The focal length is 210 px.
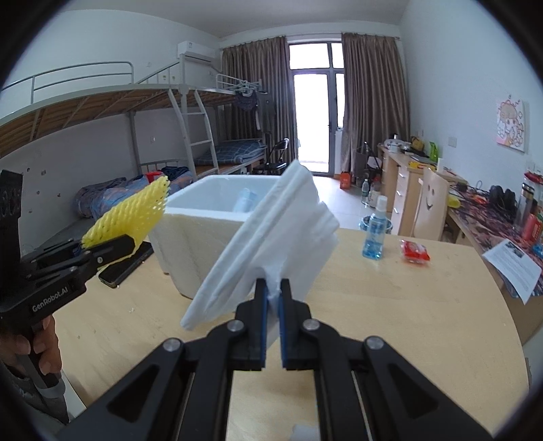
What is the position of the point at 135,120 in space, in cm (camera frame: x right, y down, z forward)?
(-172.2, -139.0, 193.0)

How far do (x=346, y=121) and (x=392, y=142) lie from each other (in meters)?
1.03

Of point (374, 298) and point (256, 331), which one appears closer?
point (256, 331)

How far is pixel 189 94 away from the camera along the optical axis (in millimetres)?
1721

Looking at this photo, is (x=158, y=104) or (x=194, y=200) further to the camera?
(x=158, y=104)

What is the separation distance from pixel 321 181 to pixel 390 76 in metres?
2.26

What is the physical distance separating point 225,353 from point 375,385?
0.170ft

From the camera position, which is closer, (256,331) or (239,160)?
(256,331)

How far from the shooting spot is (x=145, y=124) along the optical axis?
2.10 meters

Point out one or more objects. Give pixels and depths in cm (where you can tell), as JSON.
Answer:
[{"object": "wooden table", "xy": [407, 322], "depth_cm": 24.2}, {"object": "red packet", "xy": [415, 251], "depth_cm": 35.1}, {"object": "net", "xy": [132, 214]}, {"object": "folded white sheet", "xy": [272, 237], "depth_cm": 11.1}, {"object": "blue spray bottle", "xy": [373, 231], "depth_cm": 36.6}, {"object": "box", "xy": [190, 237], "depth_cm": 24.0}]

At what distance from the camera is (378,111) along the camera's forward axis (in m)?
2.61

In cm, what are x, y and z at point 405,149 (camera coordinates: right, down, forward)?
(164.7, -100.8, 204.8)

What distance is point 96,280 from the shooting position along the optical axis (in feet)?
1.13

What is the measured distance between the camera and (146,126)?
2127mm

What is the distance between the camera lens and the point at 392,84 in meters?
2.29

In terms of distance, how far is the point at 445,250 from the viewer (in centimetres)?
37.6

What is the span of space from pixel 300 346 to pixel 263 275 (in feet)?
0.15

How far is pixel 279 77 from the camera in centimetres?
289.1
